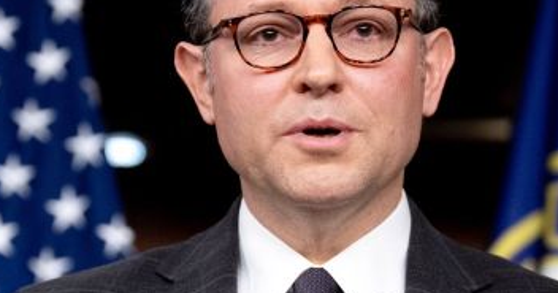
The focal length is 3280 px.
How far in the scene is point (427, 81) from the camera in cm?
465

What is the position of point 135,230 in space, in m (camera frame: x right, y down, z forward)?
(-0.39, 0.23, 9.02)

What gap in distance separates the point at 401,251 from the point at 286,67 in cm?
34

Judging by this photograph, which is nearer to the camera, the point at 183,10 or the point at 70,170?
the point at 183,10

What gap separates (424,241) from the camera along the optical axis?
4359 mm

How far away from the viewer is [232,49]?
4.28 m

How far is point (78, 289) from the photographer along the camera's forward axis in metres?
4.27

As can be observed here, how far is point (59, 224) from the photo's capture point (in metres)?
7.03

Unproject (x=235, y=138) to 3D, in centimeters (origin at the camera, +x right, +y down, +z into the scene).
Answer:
(-6, -1, 423)

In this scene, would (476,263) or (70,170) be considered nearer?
(476,263)

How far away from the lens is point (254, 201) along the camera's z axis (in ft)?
14.3

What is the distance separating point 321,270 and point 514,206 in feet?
8.60

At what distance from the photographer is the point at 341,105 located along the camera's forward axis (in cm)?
413

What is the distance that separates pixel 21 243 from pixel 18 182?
5.4 inches

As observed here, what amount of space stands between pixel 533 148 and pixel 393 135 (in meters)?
2.66

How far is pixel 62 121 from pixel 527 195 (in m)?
1.05

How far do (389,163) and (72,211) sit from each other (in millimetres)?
2911

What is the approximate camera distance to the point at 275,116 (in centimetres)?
415

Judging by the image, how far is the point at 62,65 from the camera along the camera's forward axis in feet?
23.4

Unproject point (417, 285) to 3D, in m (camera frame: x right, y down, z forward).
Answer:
(0.18, 0.18, 4.21)
